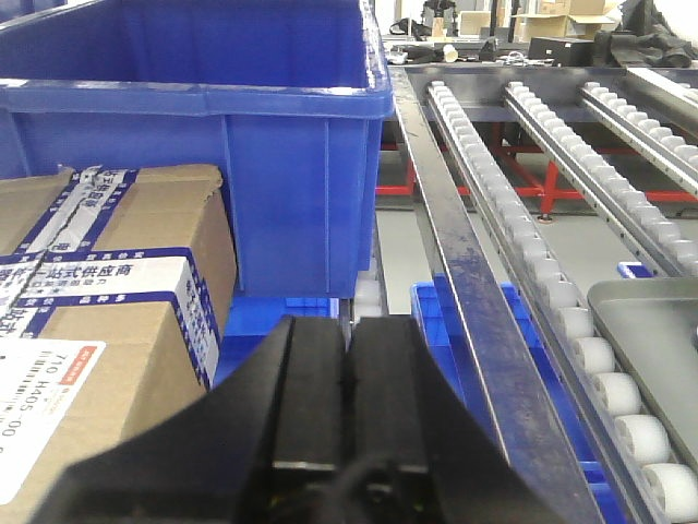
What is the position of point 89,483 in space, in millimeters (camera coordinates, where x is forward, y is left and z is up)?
(58, 26, -26)

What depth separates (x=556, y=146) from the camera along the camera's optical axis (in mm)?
759

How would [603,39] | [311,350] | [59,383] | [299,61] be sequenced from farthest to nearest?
[603,39] → [299,61] → [59,383] → [311,350]

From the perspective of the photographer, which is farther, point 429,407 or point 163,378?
point 163,378

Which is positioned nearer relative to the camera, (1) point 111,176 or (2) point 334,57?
(1) point 111,176

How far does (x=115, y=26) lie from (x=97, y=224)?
49.4 centimetres

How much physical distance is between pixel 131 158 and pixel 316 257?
5.66 inches

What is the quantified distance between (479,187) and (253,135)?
0.402 m

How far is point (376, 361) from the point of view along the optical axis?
0.097 metres

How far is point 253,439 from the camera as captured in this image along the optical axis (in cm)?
7.2

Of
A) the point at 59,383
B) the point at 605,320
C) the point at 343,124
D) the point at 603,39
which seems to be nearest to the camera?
the point at 59,383

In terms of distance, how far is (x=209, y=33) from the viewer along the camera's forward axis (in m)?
0.748

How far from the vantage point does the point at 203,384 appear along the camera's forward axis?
33.7 cm

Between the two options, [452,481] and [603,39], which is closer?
[452,481]

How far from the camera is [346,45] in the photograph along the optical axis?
0.753m

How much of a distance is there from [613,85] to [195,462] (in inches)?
44.00

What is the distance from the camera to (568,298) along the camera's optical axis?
0.445 m

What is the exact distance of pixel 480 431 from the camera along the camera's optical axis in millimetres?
80

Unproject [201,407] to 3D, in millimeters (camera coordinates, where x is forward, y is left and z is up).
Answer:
(81, 20, -26)

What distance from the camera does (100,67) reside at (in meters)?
0.638

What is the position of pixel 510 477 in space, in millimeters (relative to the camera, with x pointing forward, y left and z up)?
(69, -22, -30)

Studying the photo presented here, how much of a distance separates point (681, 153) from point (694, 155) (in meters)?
0.023

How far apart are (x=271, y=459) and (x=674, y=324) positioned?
430 millimetres
